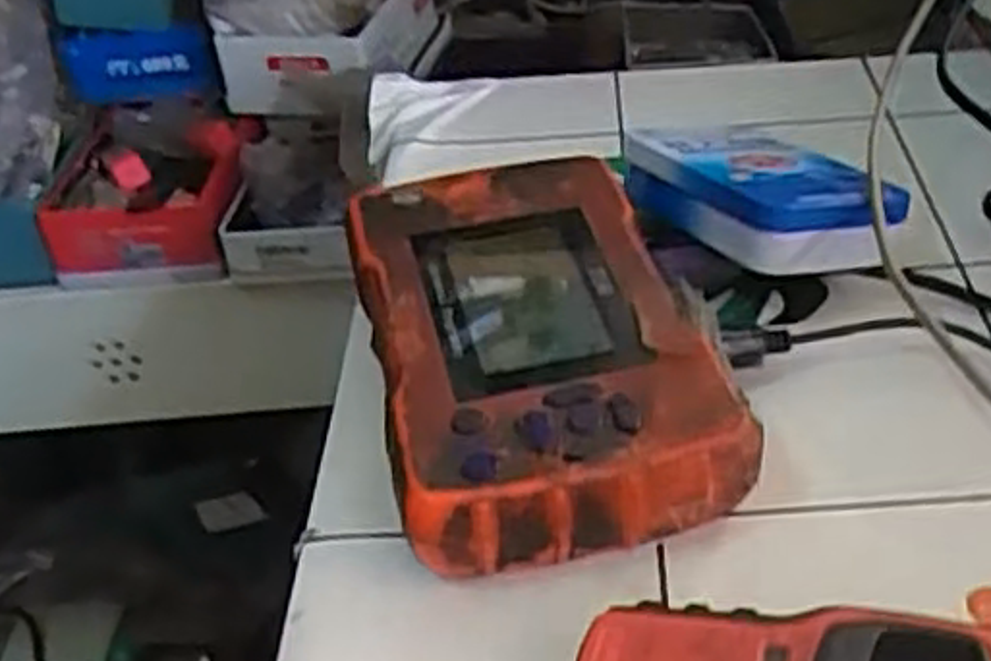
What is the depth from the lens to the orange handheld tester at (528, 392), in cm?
38.7
